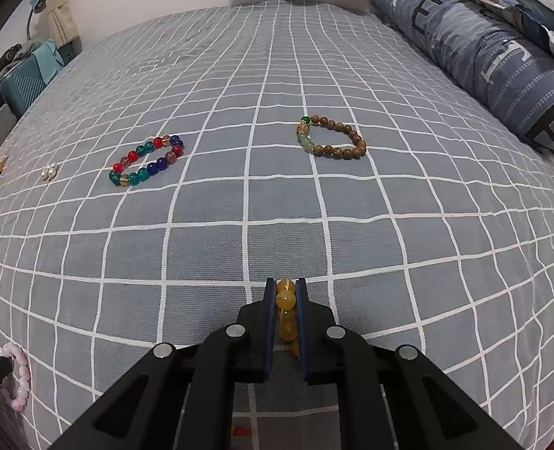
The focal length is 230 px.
i need the depth for the surface at 194,180
[cm]
The depth is 16.2 cm.
For this photo, is the surface at 416,255 or the surface at 306,109 closer to the camera?
It looks like the surface at 416,255 is nearer.
farther from camera: the surface at 130,84 than the surface at 481,296? (Y/N)
Y
Depth to the surface at 92,290, please. [cm]
About 11.5 cm from the camera.
Find the depth of the surface at 228,274. [cm]
12.5 cm, roughly.
Measure how far the surface at 92,290 and the surface at 130,84 are from each other. [cm]
I'd say 40.1 cm.
How far do you reckon the surface at 194,180 is from the surface at 306,109, in cm?
Close to 13.9 cm.
